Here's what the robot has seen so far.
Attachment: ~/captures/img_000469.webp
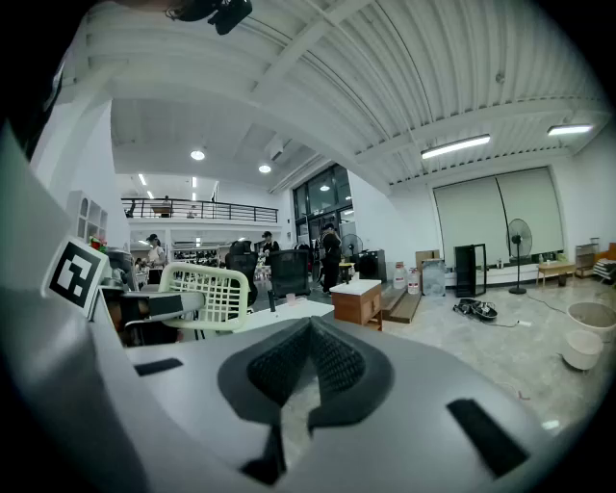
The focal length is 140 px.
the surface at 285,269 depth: 1.8 meters
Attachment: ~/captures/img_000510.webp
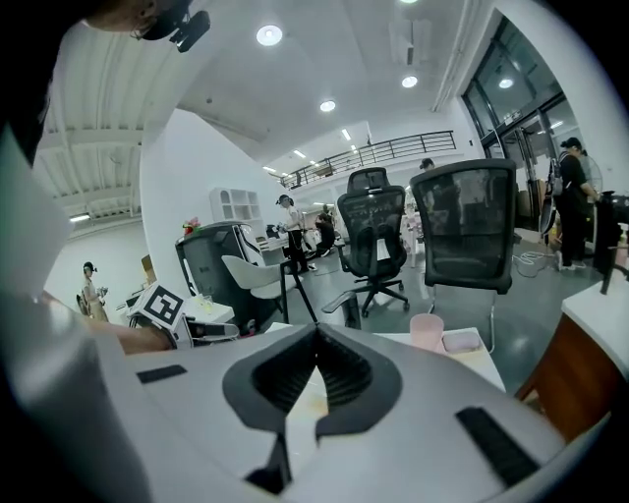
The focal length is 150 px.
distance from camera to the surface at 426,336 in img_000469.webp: 1.4 meters
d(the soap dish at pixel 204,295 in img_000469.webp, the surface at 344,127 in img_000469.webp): 2.4 meters
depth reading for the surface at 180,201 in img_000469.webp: 4.8 meters
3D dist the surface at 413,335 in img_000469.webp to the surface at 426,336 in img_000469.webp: 0.2 meters
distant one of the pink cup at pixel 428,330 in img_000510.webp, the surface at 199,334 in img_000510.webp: The pink cup at pixel 428,330 in img_000510.webp
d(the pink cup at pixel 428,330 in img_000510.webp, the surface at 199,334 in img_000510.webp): 0.5 meters
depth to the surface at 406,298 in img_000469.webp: 2.6 meters
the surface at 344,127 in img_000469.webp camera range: 1.7 meters
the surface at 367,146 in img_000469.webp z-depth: 2.1 meters
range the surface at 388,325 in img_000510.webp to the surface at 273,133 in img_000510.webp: 7.6 meters
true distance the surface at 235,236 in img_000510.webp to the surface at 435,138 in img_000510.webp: 6.9 meters
